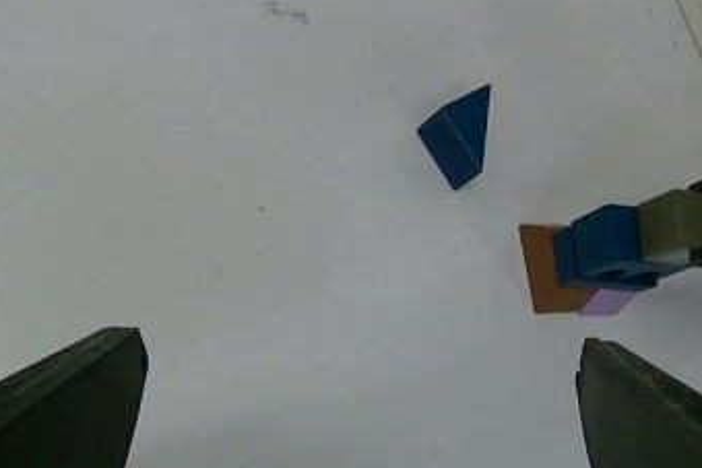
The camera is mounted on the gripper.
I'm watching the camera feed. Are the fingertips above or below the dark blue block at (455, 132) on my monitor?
The fingertips appear below the dark blue block at (455, 132) in the shot.
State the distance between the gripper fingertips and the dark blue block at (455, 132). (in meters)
0.293 meters, roughly.
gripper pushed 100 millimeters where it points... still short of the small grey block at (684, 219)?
Yes
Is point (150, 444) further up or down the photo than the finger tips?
In the photo, point (150, 444) appears further down.
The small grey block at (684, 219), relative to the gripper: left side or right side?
From what I can see, right.
